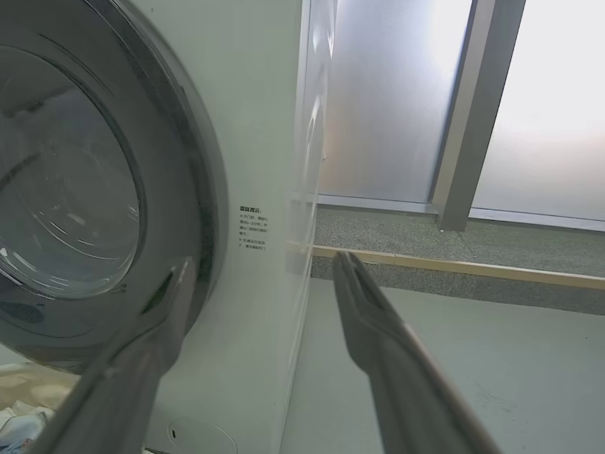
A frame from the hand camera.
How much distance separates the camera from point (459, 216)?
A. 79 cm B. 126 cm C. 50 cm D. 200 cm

B

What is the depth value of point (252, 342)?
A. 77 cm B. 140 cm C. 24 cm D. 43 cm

D

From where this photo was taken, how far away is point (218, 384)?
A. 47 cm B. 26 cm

A

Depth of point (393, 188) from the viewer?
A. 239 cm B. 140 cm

B

